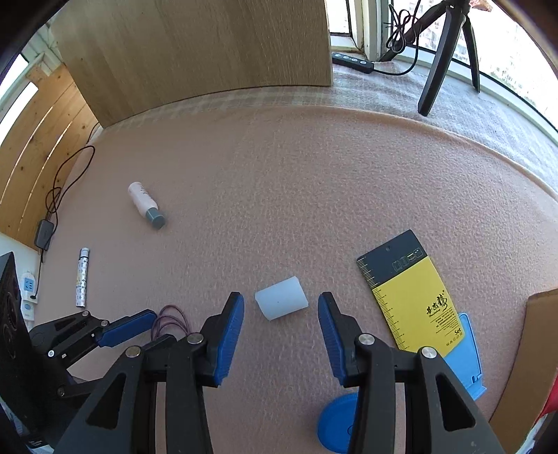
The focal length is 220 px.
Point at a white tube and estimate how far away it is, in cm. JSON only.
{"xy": [281, 301], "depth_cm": 13.3}
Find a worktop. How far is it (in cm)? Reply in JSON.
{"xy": [314, 182], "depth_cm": 16.7}
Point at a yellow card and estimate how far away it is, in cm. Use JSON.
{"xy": [408, 297], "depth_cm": 12.2}
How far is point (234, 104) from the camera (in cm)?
23.0
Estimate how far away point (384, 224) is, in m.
0.144
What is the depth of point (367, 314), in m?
0.129
